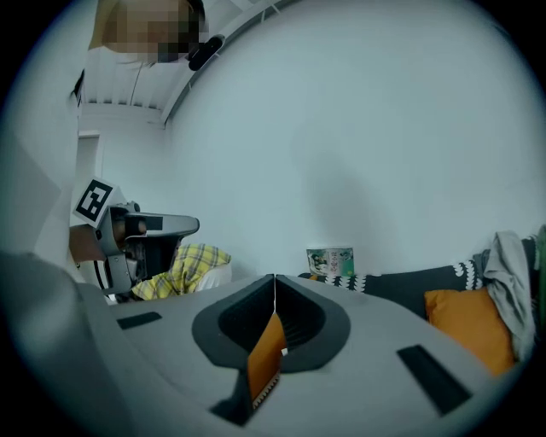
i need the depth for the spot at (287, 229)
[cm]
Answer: 66.8 cm.
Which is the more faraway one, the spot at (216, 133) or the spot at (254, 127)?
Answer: The spot at (216, 133).
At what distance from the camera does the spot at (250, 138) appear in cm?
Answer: 71.2 cm.
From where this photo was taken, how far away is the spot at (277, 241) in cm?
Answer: 71.4 cm.
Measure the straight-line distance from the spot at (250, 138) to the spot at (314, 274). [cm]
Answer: 84.5 cm.
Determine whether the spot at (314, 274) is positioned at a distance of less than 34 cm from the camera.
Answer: No.
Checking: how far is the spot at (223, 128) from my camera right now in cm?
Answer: 82.8 cm.
